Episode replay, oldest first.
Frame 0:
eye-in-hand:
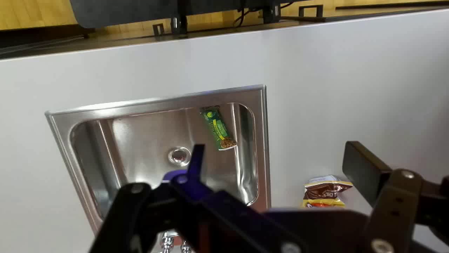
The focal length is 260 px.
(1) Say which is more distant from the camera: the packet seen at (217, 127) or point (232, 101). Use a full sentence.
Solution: Of the two, the packet seen at (217, 127) and point (232, 101), the farther is the packet seen at (217, 127).
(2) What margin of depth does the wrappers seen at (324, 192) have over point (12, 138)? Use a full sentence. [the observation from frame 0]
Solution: Seen from the camera, the wrappers seen at (324, 192) lies further off than point (12, 138) by about 0.140 metres.
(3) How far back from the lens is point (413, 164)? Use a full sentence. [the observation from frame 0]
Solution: Point (413, 164) lies at roughly 0.722 metres from the camera.
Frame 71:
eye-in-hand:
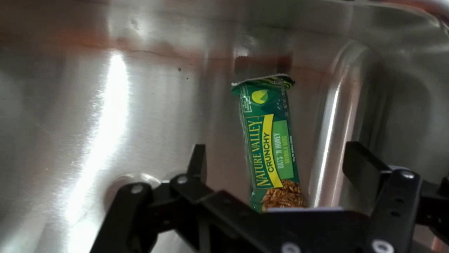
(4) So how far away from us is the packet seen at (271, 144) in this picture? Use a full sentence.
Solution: The packet seen at (271, 144) has a depth from the camera of 0.237 metres.
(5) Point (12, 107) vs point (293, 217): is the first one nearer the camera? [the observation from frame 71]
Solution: No.
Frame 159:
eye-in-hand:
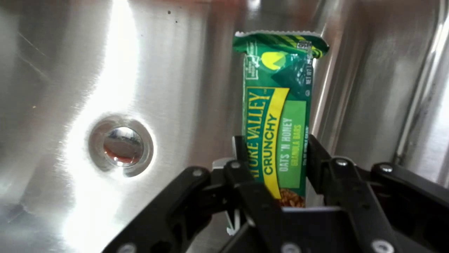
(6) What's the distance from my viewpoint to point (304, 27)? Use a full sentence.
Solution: Relative to the camera, point (304, 27) sits at a depth of 0.246 metres.
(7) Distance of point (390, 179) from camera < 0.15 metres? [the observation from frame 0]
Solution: Yes.
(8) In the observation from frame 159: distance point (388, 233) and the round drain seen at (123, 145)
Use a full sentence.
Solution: Point (388, 233) and the round drain seen at (123, 145) are 0.250 metres apart.
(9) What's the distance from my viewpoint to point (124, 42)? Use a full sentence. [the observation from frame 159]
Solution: From the lens, point (124, 42) is about 0.255 metres away.
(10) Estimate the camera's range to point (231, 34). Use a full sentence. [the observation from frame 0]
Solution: Measured from the camera, point (231, 34) is 0.527 metres away.
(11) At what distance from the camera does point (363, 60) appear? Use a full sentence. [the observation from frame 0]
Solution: From the lens, point (363, 60) is about 0.579 metres away.
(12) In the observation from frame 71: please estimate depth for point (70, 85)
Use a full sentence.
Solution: From where the picture was taken, point (70, 85) is about 0.250 metres away.
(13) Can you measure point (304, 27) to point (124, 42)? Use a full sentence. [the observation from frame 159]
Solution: A straight line from point (304, 27) to point (124, 42) would be 0.177 metres long.
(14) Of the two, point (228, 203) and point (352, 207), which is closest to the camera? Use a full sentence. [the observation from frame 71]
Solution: When point (228, 203) and point (352, 207) are compared by distance to the camera, the closer is point (228, 203).
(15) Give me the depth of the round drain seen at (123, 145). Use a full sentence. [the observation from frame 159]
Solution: In camera coordinates, the round drain seen at (123, 145) has a depth of 0.270 metres.
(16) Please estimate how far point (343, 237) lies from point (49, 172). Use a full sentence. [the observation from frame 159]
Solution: Taking depth into account, point (343, 237) and point (49, 172) are 0.299 metres apart.
